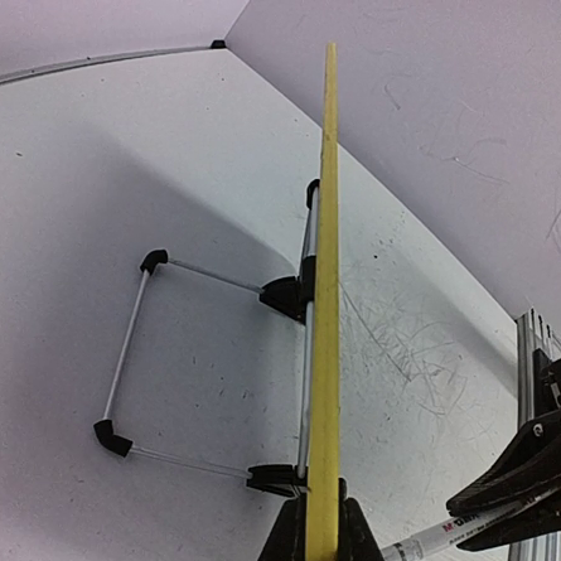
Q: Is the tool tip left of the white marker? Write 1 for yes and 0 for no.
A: 1
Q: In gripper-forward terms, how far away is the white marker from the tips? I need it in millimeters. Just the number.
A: 21
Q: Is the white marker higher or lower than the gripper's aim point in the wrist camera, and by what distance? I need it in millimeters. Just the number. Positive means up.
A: -45
